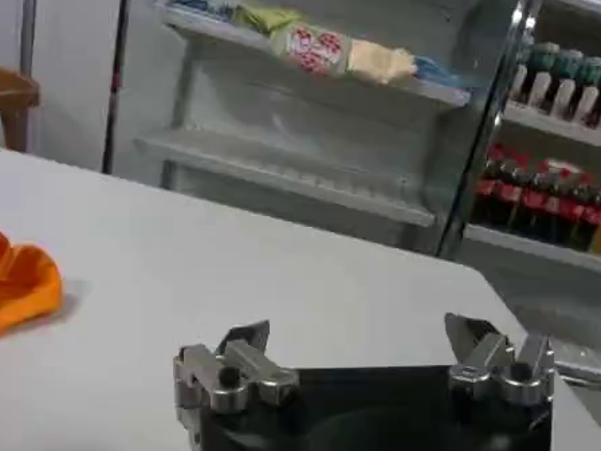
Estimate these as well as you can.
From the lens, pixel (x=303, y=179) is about 4.4 feet away.
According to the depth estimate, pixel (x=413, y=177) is 5.3 feet from the camera.
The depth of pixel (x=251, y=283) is 1.6 feet.
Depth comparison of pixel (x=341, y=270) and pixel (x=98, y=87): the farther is pixel (x=98, y=87).
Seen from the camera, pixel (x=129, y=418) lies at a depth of 0.9 feet.
